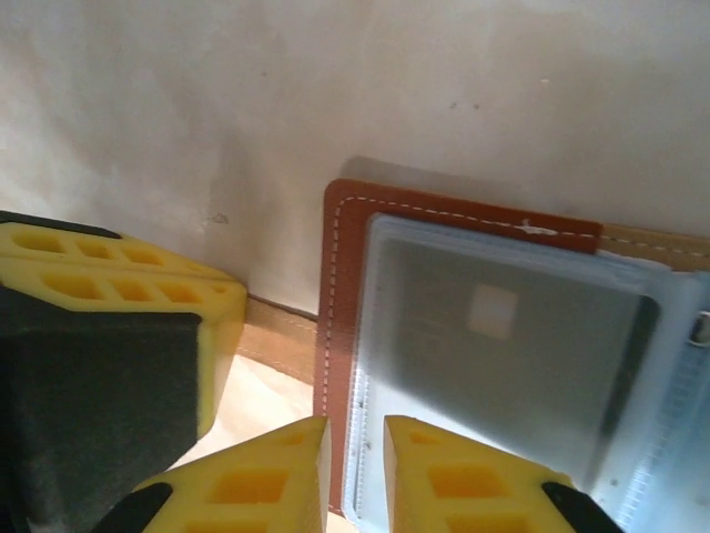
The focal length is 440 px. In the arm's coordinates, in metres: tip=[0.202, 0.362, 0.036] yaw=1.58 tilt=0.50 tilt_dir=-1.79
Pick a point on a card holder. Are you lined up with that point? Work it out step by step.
Card holder: at (338, 279)
Going straight down, the gripper lands at: (396, 384)
Offset right in the image ≈ -0.018 m
Offset up in the image ≈ 0.025 m
Image right, in the arm's axes = (cos(yaw), sin(yaw)) = (cos(1.58), sin(1.58)) = (-0.009, 1.000)
Image up, in the arm's axes = (-sin(yaw), cos(yaw)) = (-1.000, -0.009)
Move = offset right * image right + offset up * image up = -0.018 * (-0.009, 1.000) + 0.025 * (-1.000, -0.009) = (-0.025, -0.018) m
Target = tip + move = (0.202, 0.362) + (-0.025, -0.018) = (0.177, 0.344) m
Distance to move = sqrt((-0.025)^2 + (-0.018)^2) = 0.031 m
Lined up (within 0.02 m)? 0.031 >= 0.02, so no
